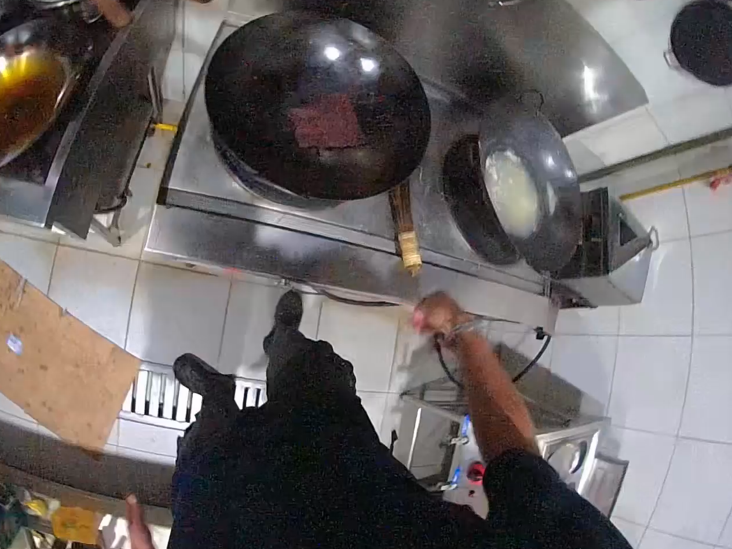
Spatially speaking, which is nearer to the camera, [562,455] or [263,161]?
[263,161]

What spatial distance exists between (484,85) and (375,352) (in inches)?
50.26

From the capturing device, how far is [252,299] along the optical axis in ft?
4.687

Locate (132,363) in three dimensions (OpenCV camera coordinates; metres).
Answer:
(-1.008, 0.390, 1.271)

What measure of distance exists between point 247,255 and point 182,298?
2.698 ft

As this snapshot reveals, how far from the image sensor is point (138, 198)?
1318mm

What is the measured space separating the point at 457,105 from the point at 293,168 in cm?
59.3

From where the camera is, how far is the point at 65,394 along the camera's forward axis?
43.02 inches

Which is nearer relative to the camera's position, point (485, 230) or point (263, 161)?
point (263, 161)

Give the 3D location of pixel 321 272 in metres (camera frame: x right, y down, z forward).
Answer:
(-0.100, -0.004, 0.792)

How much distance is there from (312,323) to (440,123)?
99.5 cm

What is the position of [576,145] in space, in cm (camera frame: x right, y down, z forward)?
(87.1, -52.0, 119.3)

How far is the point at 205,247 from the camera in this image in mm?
687

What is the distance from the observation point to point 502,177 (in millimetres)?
998

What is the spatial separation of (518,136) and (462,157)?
0.254 metres

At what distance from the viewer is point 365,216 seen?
2.842 ft

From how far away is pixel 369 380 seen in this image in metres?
1.708

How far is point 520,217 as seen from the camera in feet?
3.359

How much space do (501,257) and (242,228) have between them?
2.450ft

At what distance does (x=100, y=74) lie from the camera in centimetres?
49.8
